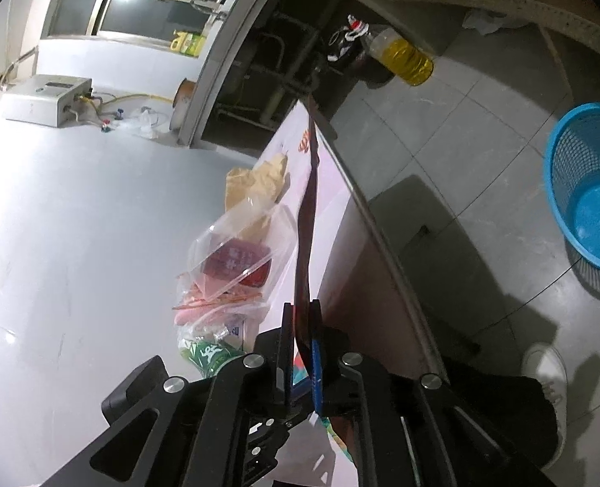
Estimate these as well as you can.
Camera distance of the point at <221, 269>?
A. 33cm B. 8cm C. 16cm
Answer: A
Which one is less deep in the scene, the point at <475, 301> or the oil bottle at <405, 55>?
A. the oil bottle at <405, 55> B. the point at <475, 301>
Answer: B
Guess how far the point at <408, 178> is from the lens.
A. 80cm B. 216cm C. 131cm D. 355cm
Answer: A
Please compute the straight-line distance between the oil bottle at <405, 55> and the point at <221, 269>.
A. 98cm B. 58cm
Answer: A
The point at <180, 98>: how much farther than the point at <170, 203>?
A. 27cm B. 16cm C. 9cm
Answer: B
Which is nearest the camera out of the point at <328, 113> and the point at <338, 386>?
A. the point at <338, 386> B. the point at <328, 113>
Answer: A
